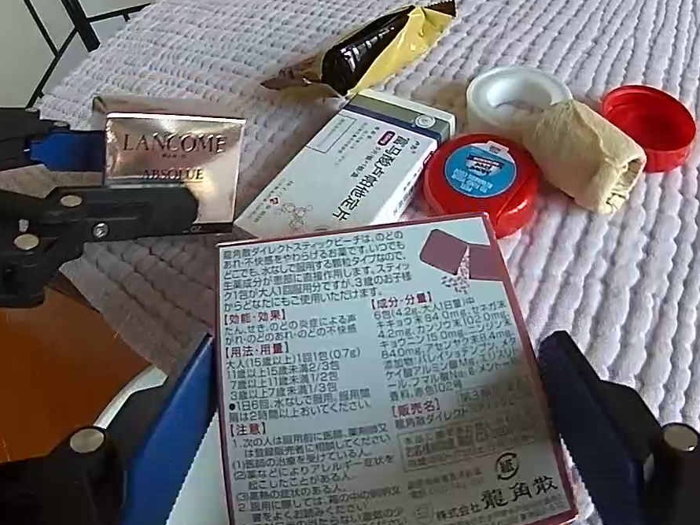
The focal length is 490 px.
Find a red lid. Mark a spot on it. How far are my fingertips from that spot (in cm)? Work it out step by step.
Where the fingertips would meet: at (387, 355), depth ≈ 12.9 cm
Red lid: at (488, 175), depth ≈ 19.0 cm
Ahead = object depth - fingertip depth = 19.0 - 12.9 = 6.1 cm
Right of the fingertips ≈ 4.1 cm
Down from the fingertips ≈ -5.5 cm
Distance = √(ahead² + right² + down²) = √(6.1² + 4.1² + (-5.5)²) = 9.2 cm
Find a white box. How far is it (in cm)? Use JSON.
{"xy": [358, 175], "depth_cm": 19.5}
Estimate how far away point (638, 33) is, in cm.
26.6
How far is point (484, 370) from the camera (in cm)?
10.9
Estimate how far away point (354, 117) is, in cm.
21.8
